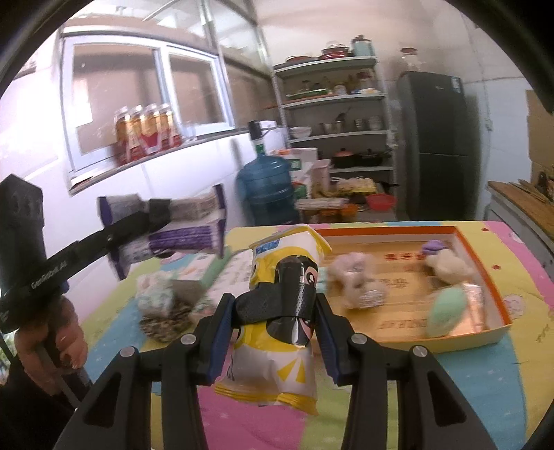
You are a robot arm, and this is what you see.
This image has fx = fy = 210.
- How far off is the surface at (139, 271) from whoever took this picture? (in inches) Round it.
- 18 in
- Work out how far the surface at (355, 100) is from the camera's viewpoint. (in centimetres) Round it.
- 160 cm
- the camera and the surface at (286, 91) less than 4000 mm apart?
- Yes
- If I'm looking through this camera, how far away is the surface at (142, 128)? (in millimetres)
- 504 mm
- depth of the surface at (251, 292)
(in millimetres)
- 111 mm
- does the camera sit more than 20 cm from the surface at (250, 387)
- No
